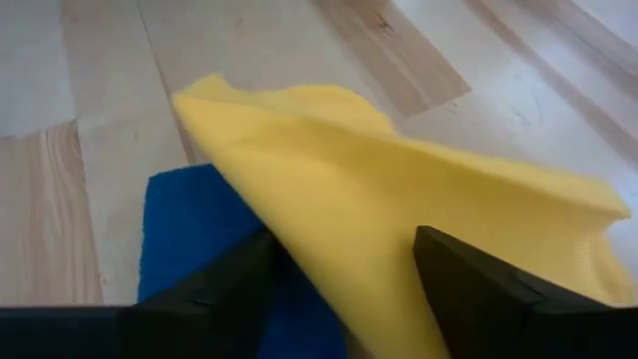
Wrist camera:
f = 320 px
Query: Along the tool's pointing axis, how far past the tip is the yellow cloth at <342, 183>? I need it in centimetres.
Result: 0.9 cm
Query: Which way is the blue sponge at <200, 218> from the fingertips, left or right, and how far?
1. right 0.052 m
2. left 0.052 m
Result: 2
